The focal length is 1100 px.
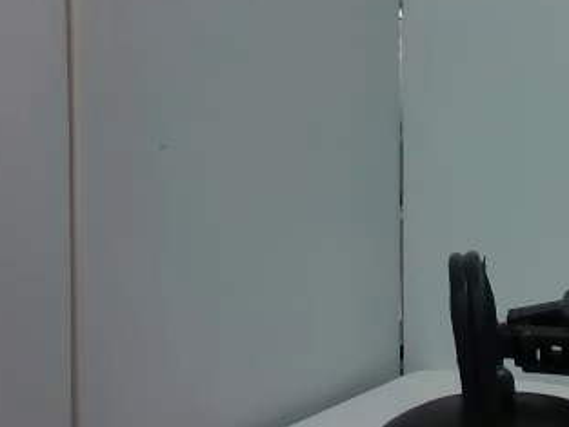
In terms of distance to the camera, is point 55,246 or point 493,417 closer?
point 493,417

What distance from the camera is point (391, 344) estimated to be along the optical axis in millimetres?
970

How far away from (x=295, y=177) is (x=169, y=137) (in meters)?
0.149

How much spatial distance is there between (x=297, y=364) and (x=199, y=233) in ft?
0.532

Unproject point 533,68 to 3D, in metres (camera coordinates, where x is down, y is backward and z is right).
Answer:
(-0.120, -0.899, 0.205)

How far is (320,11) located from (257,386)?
0.286 metres

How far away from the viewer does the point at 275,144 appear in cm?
80.3

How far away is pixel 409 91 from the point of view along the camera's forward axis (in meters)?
0.961

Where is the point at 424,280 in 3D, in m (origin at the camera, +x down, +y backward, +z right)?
(0.060, -0.975, 0.123)

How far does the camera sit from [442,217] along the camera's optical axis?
95.9cm

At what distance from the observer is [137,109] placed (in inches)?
26.73

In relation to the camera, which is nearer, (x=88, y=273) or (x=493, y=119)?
(x=88, y=273)

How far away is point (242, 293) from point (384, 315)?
211 mm

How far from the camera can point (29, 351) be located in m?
0.619

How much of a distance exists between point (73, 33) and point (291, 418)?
352 millimetres

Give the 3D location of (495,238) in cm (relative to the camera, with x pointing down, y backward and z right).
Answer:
(2.2, -93.6, 17.9)

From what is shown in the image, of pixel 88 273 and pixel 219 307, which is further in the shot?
pixel 219 307

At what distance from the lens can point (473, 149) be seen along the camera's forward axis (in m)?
0.936

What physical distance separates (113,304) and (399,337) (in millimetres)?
373

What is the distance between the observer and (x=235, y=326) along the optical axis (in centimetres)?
77.4

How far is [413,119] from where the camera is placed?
3.159 ft

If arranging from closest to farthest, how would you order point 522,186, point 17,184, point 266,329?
point 17,184, point 266,329, point 522,186

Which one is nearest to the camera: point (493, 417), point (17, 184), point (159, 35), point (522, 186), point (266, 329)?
point (493, 417)
